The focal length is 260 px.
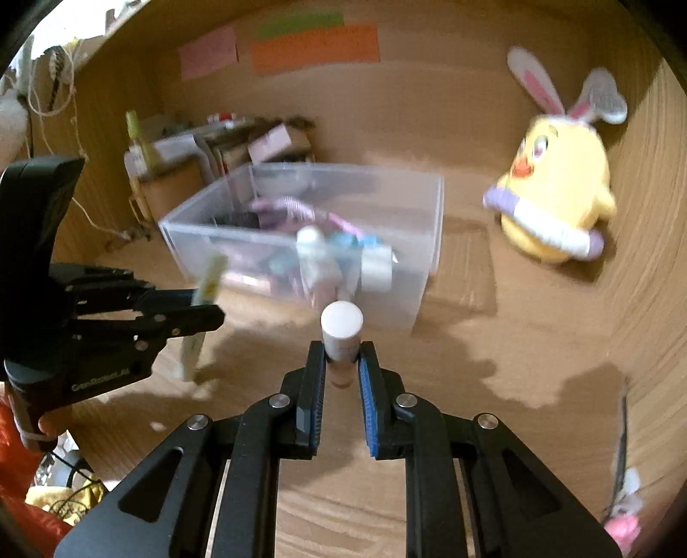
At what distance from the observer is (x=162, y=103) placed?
38.3 centimetres

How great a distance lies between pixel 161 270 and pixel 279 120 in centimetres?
27.8

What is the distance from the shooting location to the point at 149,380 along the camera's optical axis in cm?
17.8

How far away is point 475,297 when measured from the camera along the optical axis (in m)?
0.228

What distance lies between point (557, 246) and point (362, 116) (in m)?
0.315

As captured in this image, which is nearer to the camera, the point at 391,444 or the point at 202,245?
the point at 391,444

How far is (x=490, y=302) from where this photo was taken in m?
0.222

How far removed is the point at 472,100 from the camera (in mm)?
266

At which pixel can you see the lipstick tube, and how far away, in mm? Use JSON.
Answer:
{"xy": [341, 335], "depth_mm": 93}

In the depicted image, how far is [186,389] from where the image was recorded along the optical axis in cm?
17.5

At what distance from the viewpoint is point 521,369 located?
6.55 inches

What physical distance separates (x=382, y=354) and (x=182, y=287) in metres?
0.230

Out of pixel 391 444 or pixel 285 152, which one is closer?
pixel 391 444

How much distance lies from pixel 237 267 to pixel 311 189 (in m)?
0.154

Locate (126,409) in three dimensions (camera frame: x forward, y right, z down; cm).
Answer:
(15.4, -18.2, 10.8)

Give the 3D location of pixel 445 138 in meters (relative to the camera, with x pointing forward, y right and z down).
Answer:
(0.322, 0.154, -0.212)

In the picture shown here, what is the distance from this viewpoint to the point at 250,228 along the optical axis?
232 mm

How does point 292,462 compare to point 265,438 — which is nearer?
point 265,438
